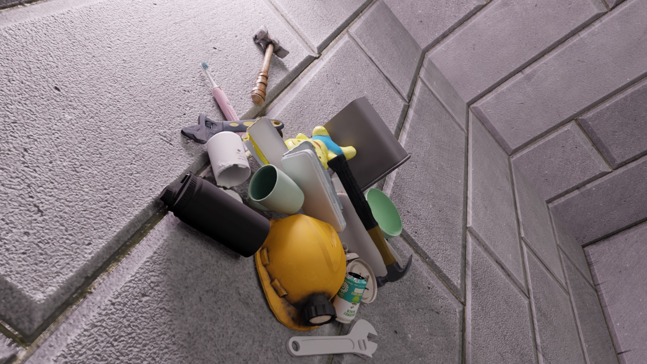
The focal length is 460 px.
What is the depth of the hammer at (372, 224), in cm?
111.9
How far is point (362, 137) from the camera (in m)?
1.278
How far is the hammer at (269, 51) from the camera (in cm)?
132.7
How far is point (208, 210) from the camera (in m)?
0.823
